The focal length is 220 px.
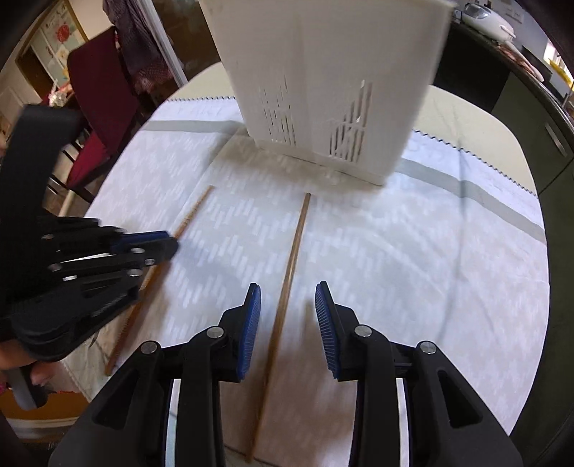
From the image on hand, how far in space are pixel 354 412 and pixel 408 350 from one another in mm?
89

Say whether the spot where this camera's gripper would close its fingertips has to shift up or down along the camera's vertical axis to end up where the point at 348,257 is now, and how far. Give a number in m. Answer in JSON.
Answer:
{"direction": "up", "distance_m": 0.022}

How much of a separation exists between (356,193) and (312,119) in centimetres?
7.0

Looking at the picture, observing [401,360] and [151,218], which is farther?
[151,218]

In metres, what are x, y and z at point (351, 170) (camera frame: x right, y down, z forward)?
(0.055, -0.056, 0.172)

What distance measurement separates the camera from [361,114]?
0.115 meters

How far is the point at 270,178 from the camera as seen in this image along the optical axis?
0.190 m

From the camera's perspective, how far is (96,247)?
0.120 meters

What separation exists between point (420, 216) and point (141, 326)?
0.258 meters

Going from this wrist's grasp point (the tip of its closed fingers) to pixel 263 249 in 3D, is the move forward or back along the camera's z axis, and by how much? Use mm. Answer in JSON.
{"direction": "forward", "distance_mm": 37}

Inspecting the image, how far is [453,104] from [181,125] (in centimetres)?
39.5

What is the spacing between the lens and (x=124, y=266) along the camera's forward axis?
0.107m

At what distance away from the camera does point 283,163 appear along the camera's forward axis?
0.639ft

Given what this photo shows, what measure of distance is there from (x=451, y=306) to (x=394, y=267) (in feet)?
0.196

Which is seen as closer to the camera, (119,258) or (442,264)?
(119,258)

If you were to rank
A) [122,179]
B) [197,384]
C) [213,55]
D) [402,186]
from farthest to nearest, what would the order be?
[213,55] > [122,179] > [402,186] > [197,384]

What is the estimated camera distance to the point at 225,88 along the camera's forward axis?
26.9cm

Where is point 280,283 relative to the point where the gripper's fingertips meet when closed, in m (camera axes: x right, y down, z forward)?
(-0.004, -0.004, 0.026)

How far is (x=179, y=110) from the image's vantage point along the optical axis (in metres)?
0.266

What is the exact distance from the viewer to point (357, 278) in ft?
0.489

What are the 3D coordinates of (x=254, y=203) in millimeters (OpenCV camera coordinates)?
(-26, -28, 183)

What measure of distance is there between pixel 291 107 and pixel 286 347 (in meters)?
0.166

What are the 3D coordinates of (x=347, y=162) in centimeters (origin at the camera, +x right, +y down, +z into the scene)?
(5.0, -6.0, 16.5)

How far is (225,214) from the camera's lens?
182mm

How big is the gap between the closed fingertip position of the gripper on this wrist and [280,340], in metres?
0.036

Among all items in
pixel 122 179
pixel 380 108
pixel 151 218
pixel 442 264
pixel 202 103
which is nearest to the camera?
pixel 380 108

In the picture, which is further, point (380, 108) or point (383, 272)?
point (383, 272)
